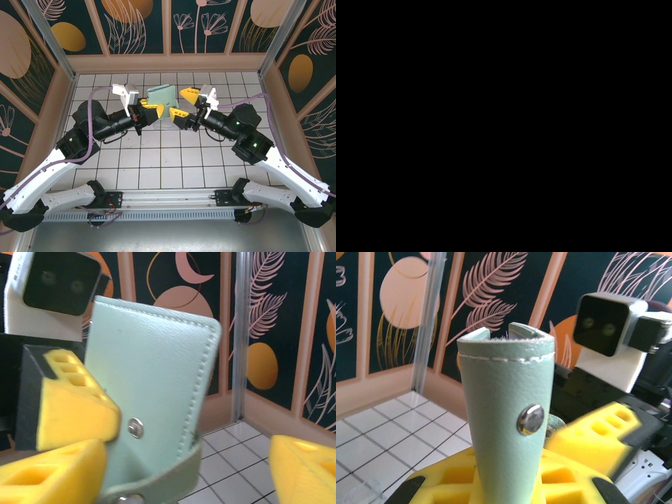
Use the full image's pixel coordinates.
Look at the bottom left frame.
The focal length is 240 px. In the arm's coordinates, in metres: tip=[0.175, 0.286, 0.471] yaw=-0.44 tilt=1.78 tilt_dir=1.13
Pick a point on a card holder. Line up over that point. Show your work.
Card holder: at (154, 378)
Where the gripper would land: (186, 449)
Offset right in the image ≈ -0.012 m
Offset up in the image ≈ 0.012 m
Image right, in the arm's axes = (cos(yaw), sin(yaw)) = (cos(-0.44), sin(-0.44)) = (0.905, -0.426)
Image up, in the arm's axes = (-sin(yaw), cos(yaw)) = (0.426, 0.905)
Move = offset right * image right + offset up * image up = -0.012 * (0.905, -0.426) + 0.012 * (0.426, 0.905) = (-0.006, 0.016) m
Target = tip + move = (0.175, 0.286) + (-0.006, 0.016) = (0.169, 0.302) m
Distance to move = sqrt((-0.006)^2 + 0.016^2) = 0.017 m
Lined up to begin with (within 0.02 m)? 0.017 < 0.02, so yes
